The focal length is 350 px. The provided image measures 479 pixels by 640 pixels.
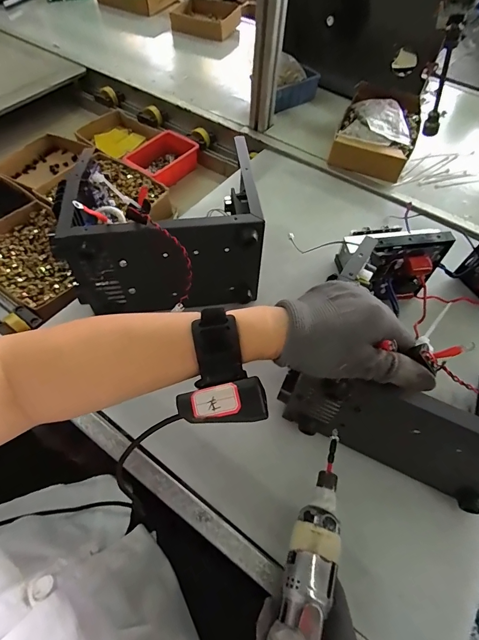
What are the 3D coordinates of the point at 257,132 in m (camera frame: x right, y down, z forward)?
(0.040, -0.402, 0.762)

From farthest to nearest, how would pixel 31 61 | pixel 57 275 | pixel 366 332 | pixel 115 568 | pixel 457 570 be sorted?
pixel 31 61 → pixel 57 275 → pixel 115 568 → pixel 457 570 → pixel 366 332

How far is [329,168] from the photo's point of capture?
701mm

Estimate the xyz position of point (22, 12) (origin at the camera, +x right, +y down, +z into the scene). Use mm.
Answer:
(-699, -991, 1140)

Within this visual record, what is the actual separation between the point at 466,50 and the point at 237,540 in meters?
1.361

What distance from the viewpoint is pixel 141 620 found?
0.340m

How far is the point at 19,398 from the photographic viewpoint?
0.833 ft

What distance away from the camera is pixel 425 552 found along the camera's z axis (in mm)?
352

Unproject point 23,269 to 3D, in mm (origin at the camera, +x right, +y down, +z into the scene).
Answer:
(-364, -85, 597)

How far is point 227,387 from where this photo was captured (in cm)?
28.2

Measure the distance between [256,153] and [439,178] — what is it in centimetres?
36.5

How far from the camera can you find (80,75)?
0.906 meters

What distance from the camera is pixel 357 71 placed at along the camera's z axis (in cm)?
85.7

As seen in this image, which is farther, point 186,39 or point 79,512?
point 186,39

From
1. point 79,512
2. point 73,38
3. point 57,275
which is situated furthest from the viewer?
point 73,38

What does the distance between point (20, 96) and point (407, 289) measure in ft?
3.197

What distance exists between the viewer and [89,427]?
0.413 metres

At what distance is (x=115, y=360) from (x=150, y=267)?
19.3cm

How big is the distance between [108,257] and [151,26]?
1099mm

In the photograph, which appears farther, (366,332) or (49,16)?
(49,16)

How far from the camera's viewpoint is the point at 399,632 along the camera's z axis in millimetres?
322

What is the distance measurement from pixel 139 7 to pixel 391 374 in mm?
1402

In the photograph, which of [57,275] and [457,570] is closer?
[457,570]
